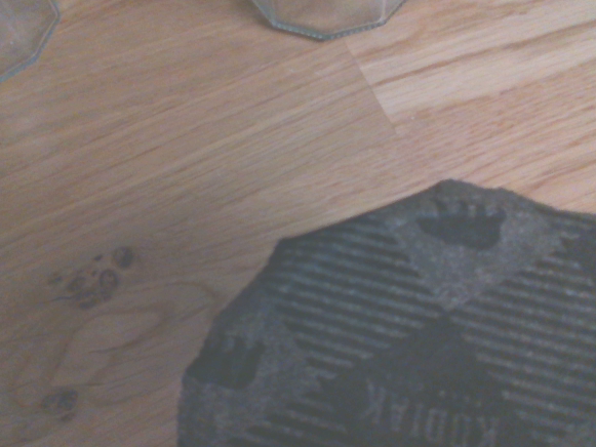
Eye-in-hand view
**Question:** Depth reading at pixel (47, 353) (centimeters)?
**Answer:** ~20.1 centimetres.

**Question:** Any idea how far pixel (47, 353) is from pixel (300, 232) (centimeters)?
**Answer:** ~9.1 centimetres.

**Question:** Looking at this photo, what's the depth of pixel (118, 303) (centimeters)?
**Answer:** ~20.7 centimetres.

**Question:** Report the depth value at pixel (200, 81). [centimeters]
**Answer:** ~24.2 centimetres.

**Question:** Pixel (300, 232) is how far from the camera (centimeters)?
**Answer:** ~21.4 centimetres.

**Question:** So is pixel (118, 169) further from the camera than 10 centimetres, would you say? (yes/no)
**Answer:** Yes.

